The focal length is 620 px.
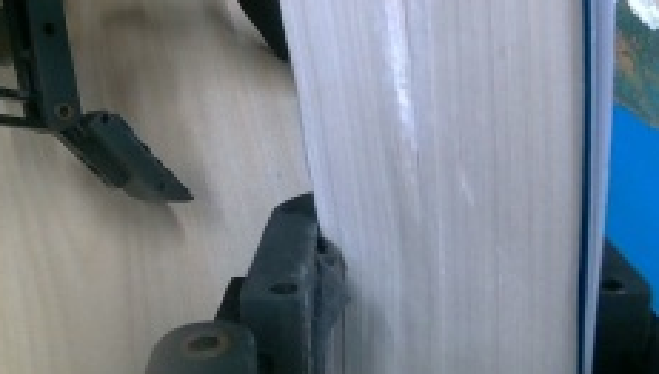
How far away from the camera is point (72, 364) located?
194 mm

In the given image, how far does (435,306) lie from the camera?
0.277 feet

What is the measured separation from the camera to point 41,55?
0.18 m

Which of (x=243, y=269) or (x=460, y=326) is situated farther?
(x=243, y=269)

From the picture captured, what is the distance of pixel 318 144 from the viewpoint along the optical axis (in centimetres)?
9.3

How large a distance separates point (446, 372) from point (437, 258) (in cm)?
1.6

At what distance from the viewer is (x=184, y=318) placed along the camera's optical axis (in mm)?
204

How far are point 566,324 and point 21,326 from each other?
7.00 inches

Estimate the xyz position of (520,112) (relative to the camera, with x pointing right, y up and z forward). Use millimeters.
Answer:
(23, 9, 75)

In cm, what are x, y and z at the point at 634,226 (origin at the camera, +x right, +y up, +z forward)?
(11.6, -1.5, 22.8)

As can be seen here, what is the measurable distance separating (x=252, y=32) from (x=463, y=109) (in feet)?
0.67

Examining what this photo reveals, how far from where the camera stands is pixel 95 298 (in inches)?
8.05

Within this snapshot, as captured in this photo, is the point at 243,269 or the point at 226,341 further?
the point at 243,269

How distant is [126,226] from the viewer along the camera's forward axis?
0.22 meters

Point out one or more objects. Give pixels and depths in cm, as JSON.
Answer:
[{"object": "page block", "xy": [435, 218], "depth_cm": 8.3}]

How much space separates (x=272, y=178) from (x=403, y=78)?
0.15 m

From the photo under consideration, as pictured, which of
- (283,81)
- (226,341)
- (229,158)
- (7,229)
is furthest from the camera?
(283,81)

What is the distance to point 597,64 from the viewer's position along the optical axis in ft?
0.23
